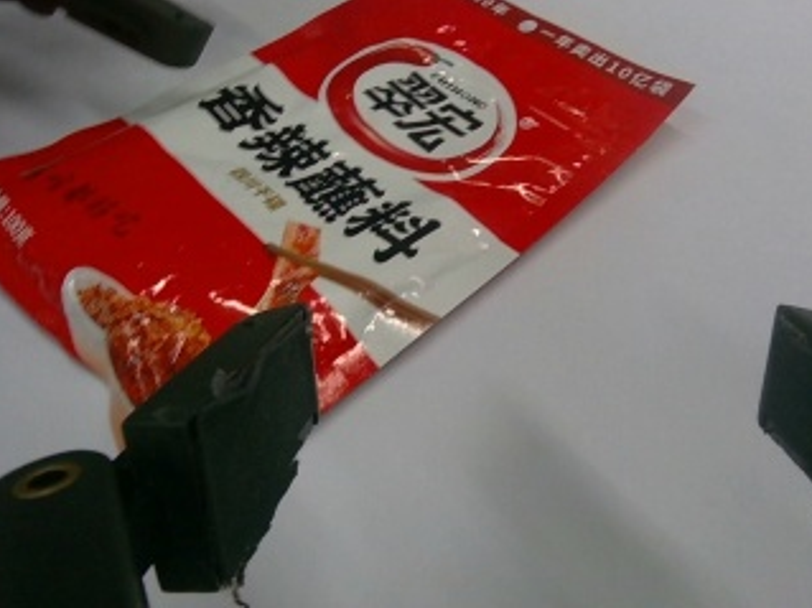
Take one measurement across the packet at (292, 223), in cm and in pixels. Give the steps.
Real size ≈ 22.8 cm
Edge pixels: (47, 330), (650, 69)
Apparent size = √((650 - 47)² + (330 - 69)²) = 657 px
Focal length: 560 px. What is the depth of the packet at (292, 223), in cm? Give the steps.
Distance from the camera = focal length × real size / apparent size = 560 × 22.8 / 657 = 19.4 cm
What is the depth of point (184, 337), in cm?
14.8
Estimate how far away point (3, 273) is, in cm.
16.8
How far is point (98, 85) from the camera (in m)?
0.227
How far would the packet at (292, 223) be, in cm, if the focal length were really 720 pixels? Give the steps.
Distance from the camera = focal length × real size / apparent size = 720 × 22.8 / 657 = 25.0 cm
